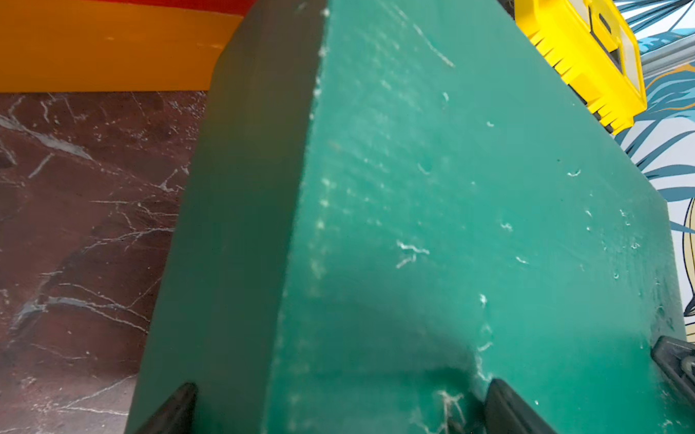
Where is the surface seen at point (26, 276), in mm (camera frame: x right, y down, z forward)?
(-218, 37, 233)

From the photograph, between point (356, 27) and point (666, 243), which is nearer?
point (356, 27)

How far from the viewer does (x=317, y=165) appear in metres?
0.07

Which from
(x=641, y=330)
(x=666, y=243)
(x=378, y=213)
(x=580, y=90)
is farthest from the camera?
(x=580, y=90)

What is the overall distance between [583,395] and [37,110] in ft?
1.21

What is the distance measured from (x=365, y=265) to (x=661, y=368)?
0.809ft

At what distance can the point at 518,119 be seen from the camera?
138 mm

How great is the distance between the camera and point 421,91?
9.8 cm

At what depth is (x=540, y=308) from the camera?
0.430 ft

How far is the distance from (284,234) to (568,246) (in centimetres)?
14.1

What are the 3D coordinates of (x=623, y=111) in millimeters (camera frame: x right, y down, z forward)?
(468, -169, 585)

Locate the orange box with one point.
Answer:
(37, 38)

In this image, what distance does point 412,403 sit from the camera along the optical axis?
79mm

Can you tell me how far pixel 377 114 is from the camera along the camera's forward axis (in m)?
0.09

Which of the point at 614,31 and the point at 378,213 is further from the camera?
the point at 614,31

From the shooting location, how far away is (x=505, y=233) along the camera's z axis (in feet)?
0.40

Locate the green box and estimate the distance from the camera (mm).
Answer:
(464, 214), 104 mm

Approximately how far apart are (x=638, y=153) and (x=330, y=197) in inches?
34.38

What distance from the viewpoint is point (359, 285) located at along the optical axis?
7.5 cm
